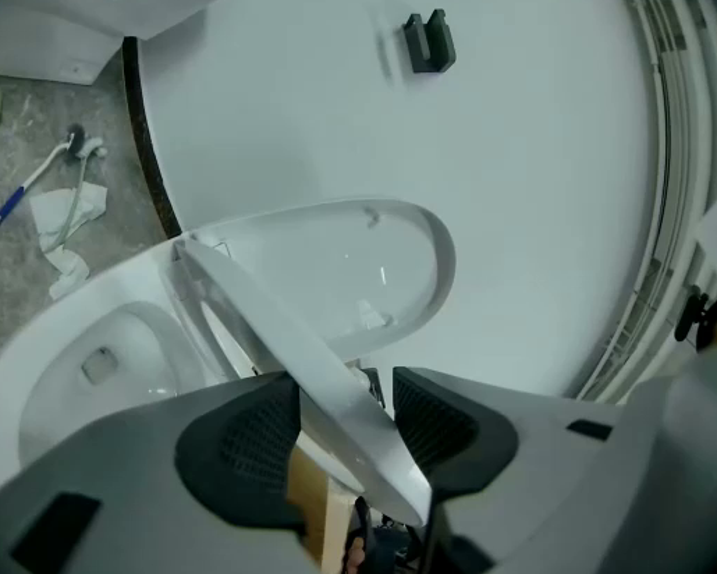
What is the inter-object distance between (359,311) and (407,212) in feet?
0.822

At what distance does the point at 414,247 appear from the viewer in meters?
0.463

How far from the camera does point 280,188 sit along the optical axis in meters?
0.588

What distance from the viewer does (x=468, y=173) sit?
0.569m

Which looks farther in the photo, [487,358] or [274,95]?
[487,358]

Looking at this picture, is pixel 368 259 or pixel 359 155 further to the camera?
pixel 359 155

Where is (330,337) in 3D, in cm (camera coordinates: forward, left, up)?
(51.6, 6.9, -12.7)

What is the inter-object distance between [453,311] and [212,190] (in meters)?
1.016

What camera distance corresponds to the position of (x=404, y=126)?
0.503m

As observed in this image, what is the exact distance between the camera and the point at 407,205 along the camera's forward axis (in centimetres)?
40.6

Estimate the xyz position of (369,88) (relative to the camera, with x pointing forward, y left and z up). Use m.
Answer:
(0.446, -0.038, 0.554)

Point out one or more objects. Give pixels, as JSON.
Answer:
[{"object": "toilet seat", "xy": [320, 374]}]

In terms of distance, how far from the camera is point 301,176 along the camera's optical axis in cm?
57.1

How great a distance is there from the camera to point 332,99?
461 mm

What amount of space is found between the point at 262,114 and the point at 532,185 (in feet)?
3.025

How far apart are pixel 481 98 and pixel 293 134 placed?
1.915 feet

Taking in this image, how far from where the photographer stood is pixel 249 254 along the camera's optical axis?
0.394 m

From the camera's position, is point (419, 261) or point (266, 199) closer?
point (419, 261)
